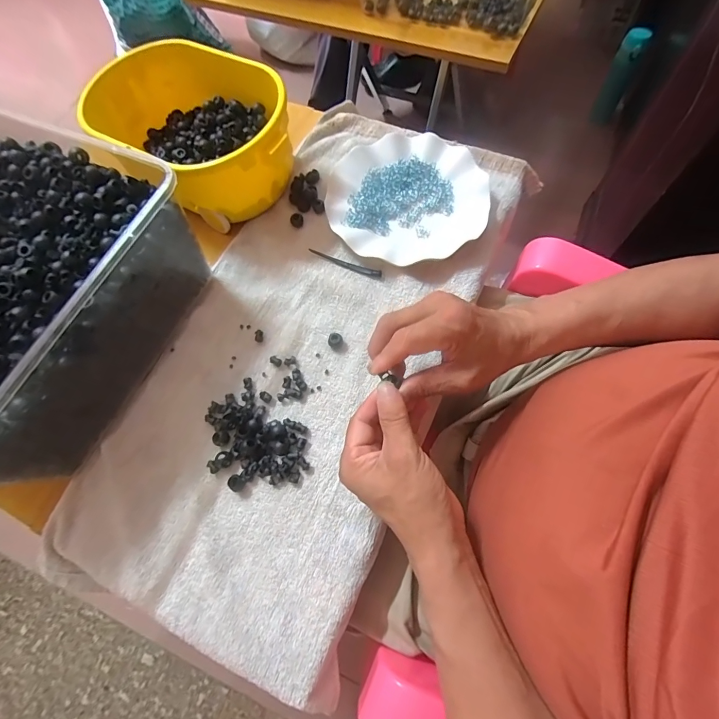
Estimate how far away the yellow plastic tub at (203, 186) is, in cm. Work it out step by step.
Opposite edges: (113, 59), (285, 191)
Real size parallel to the image plane: about 25.7 cm
Size in pixels = sqrt((285 - 113)^2 + (191 - 59)^2) = 217 px
Focal length: about 390 px
Distance = focal length * real size / size in pixels = 390 * 25.7 / 217 = 46.2 cm
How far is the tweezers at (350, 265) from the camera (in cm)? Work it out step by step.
Opposite edges: (310, 252), (382, 275)
Real size parallel to the image plane: about 8.5 cm
Size in pixels = sqrt((382 - 310)^2 + (275 - 252)^2) = 76 px
Distance = focal length * real size / size in pixels = 390 * 8.5 / 76 = 43.6 cm
